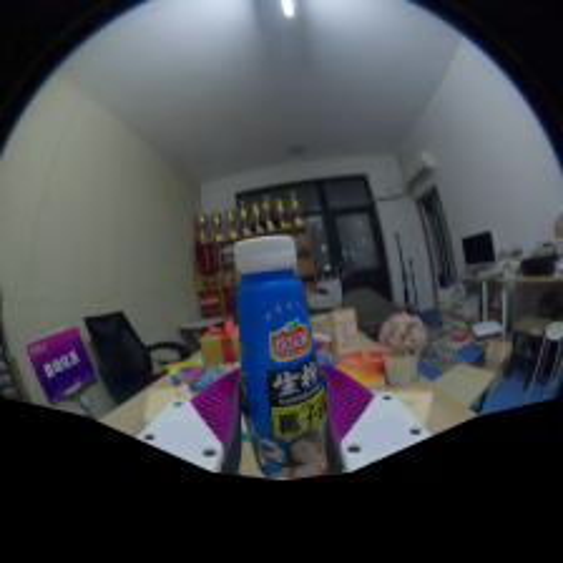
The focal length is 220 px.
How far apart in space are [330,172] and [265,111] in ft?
5.543

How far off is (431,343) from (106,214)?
10.650 ft

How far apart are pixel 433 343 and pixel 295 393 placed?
218.7 centimetres

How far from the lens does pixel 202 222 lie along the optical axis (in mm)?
3221

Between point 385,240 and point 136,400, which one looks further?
point 385,240

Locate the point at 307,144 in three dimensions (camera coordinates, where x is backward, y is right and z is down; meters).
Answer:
(-2.778, 0.368, -2.000)

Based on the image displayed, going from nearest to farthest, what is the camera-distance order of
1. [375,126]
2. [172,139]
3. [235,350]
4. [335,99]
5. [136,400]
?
[136,400] < [235,350] < [335,99] < [172,139] < [375,126]

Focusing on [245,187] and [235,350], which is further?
[245,187]

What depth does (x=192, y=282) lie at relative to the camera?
2994 millimetres

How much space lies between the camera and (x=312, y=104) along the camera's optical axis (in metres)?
1.886

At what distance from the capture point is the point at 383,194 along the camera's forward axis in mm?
3262

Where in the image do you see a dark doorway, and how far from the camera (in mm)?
(353, 240), 3378 mm

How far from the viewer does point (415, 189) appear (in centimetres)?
292.1

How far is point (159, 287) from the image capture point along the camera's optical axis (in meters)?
2.209

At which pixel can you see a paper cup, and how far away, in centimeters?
(403,368), 40.8 centimeters

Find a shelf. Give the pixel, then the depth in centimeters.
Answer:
(305, 245), 320.1 centimeters

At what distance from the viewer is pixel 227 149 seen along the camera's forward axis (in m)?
2.603

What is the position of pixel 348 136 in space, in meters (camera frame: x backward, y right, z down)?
(-2.614, 0.957, -2.104)

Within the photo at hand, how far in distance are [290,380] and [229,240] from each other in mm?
3272

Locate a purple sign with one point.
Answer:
[59, 368]

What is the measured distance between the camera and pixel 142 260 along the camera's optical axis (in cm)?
194.3
